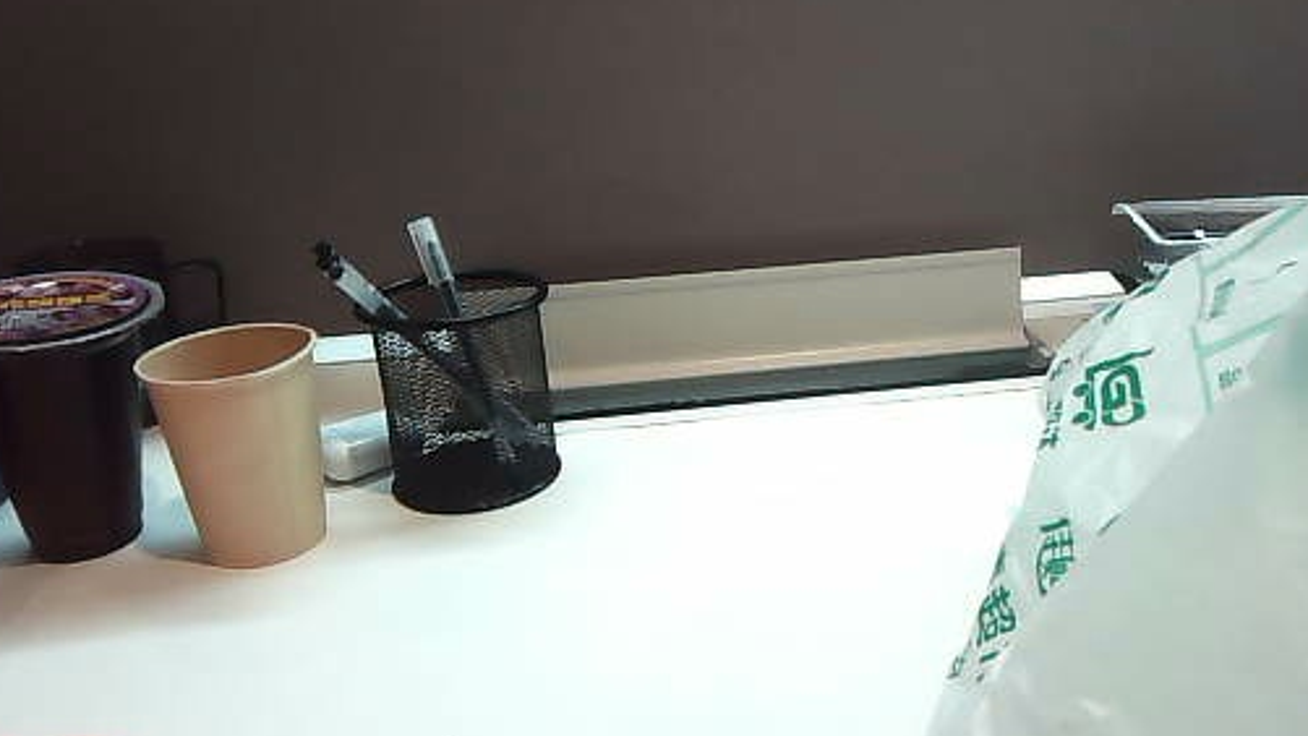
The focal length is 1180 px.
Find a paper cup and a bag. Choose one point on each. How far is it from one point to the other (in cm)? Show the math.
Paper cup: at (231, 444), depth ≈ 50.4 cm
Bag: at (1277, 601), depth ≈ 24.0 cm
Offset across the image ≈ 33.2 cm
Depth offset = 50.4 − 24.0 = 26.4 cm
Total distance = √(offset across the image² + depth offset²) = √(33.2² + 26.4²) = 42.4 cm
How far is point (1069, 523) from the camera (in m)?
0.320
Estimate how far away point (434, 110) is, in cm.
72.0
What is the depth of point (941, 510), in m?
0.549
